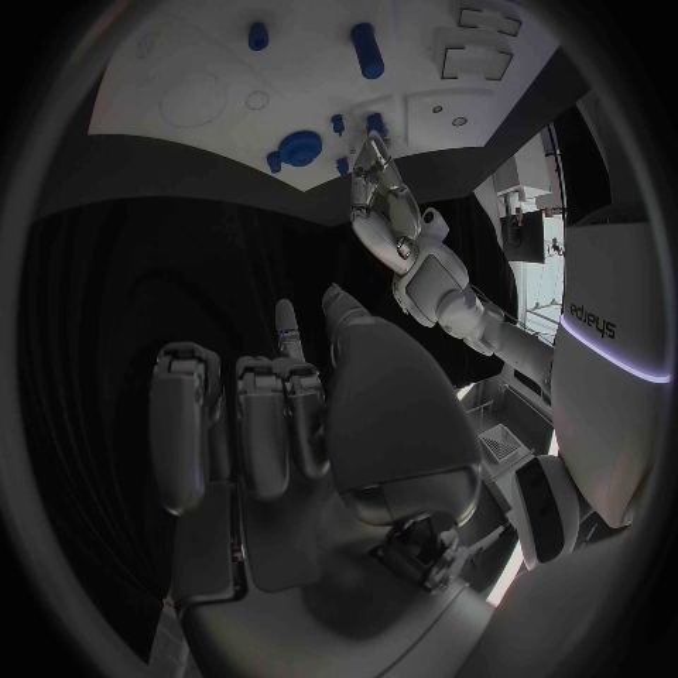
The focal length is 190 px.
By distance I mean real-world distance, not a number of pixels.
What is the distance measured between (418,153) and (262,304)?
0.708 m

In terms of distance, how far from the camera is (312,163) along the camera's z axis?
0.896 feet

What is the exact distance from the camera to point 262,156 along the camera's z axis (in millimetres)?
213

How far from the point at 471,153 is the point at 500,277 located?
1490 mm

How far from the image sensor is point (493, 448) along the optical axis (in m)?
1.970

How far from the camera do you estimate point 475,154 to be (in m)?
0.256

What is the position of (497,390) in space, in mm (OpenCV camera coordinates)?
(2576, 661, 2287)

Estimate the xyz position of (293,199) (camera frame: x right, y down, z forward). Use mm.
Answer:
(-105, -283, 428)

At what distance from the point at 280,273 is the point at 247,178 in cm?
58.1

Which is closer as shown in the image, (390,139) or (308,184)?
(390,139)

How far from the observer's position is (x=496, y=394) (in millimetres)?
2302

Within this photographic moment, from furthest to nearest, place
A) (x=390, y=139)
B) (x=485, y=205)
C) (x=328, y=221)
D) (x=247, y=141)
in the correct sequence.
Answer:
1. (x=485, y=205)
2. (x=328, y=221)
3. (x=390, y=139)
4. (x=247, y=141)

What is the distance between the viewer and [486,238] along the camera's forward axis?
1.153m

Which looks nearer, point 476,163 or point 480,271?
point 476,163

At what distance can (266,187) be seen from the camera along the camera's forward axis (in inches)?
12.44

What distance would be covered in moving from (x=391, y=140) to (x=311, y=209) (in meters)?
0.373

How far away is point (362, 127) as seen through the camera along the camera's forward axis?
0.197 metres

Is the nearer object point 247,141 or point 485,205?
point 247,141

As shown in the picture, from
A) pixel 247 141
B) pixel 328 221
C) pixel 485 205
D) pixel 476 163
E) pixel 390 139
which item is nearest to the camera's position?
pixel 247 141

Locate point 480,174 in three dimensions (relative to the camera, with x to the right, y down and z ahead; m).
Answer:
(0.395, -0.354, 0.346)

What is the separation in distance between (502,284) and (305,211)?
1.670 meters

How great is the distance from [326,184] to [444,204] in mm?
1152

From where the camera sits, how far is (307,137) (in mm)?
191
